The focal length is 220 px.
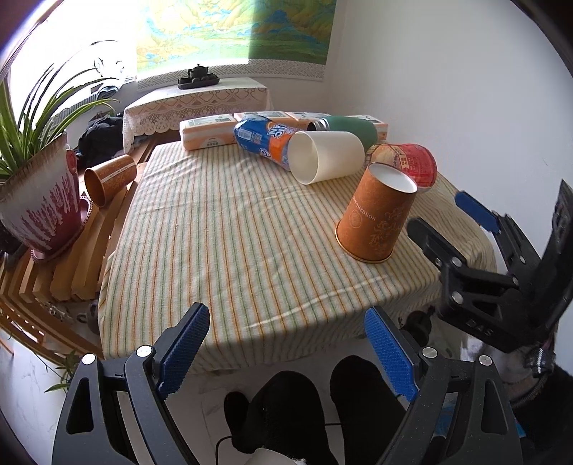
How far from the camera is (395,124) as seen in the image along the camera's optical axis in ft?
3.316

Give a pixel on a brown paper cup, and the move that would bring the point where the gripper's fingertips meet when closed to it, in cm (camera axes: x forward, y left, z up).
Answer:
(377, 215), offset (5.2, -8.0, 5.9)

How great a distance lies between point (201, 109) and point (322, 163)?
2.872 ft

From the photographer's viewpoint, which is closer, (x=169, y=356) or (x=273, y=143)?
(x=169, y=356)

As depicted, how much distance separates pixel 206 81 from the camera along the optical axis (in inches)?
33.87

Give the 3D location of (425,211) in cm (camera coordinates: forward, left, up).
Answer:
(29.5, -21.8, 5.0)

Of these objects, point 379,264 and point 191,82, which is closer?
point 379,264

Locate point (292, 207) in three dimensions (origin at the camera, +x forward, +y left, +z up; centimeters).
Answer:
(26.0, -0.6, 4.3)

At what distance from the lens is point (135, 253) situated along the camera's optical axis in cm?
19.0

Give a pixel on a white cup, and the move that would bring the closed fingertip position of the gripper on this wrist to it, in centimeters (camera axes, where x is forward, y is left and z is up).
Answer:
(328, 156), offset (12.6, -5.1, 14.4)

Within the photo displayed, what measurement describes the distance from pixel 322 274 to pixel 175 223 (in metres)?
0.168

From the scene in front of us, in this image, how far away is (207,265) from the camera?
0.632ft

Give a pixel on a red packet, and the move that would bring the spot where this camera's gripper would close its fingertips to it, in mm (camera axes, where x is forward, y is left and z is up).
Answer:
(407, 163), offset (119, -161, 143)

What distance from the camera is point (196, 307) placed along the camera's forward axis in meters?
0.098

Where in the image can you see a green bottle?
(349, 125)

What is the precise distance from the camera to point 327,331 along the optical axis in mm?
185

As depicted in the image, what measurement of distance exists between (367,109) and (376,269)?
1405 mm

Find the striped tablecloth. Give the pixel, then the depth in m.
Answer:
(229,229), 0.226 m

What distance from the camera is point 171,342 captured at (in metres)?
0.072

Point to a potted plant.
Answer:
(39,193)

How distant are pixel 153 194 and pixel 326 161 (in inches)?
9.14

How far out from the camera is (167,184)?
0.272m

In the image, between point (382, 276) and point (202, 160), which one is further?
point (202, 160)
